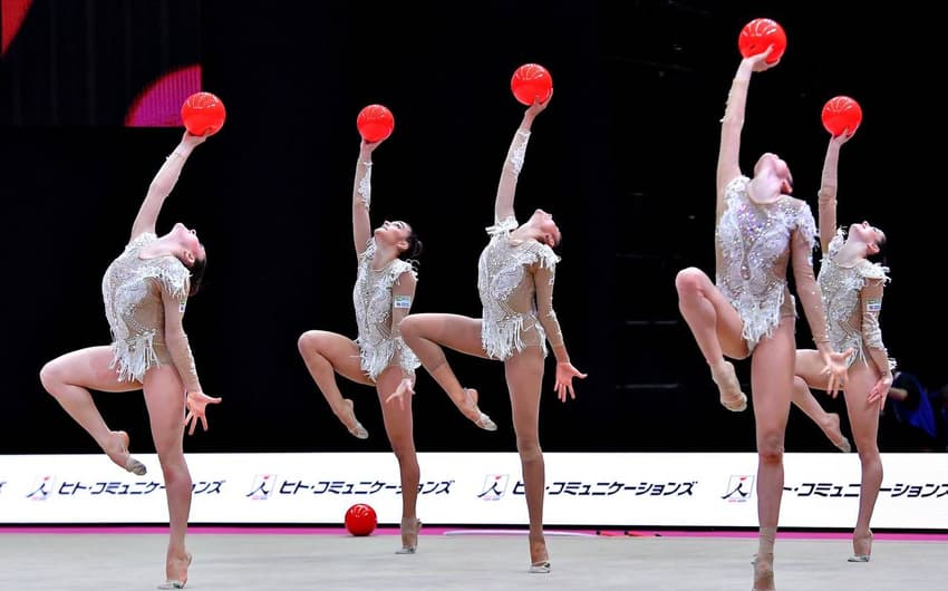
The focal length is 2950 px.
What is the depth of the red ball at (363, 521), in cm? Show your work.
Opposite edges: (360, 503), (360, 536)
Physical size ≈ 19.0 cm
Apparent size = 536 - 503 = 33 px
Distance = focal length · physical size / apparent size = 2950 · 19.0 / 33 = 1698.5 cm
